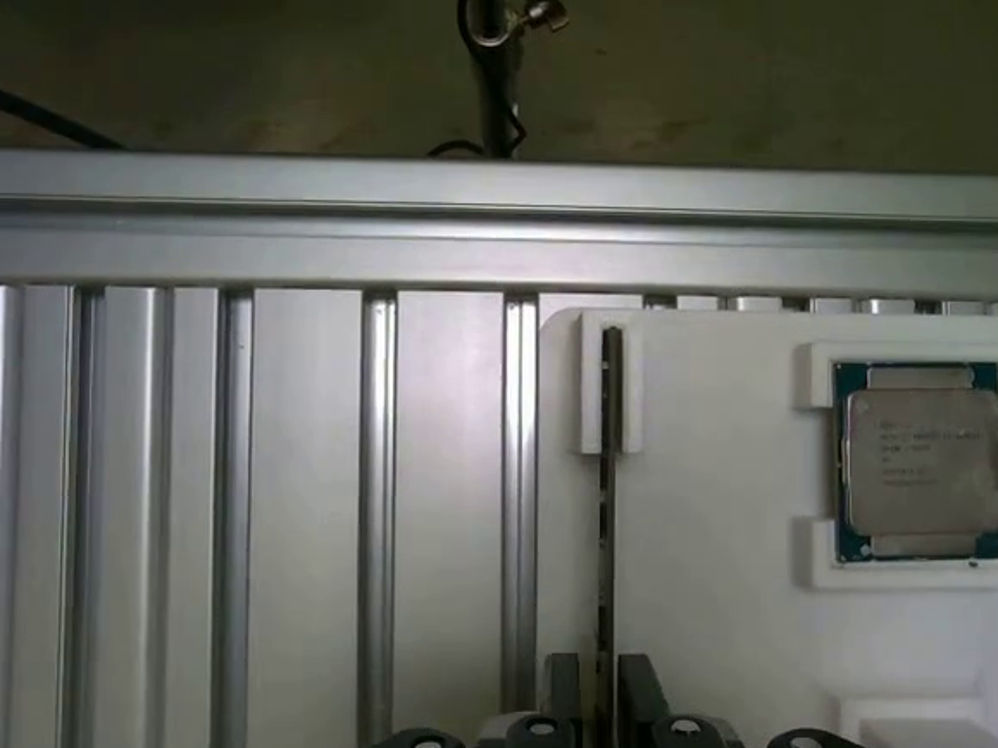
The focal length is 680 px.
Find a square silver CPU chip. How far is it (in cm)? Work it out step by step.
Pixel: (921, 440)
Endpoints: (919, 365), (922, 556)
Size in the image = √((922 - 919)² + (556 - 365)²) = 191 px
Actual size ≈ 4.9 cm
Depth = focal length · actual size / size in the image = 680 · 4.9 / 191 = 17.4 cm
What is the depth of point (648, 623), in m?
0.18
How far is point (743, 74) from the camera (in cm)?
109.5
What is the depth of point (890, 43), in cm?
111.6
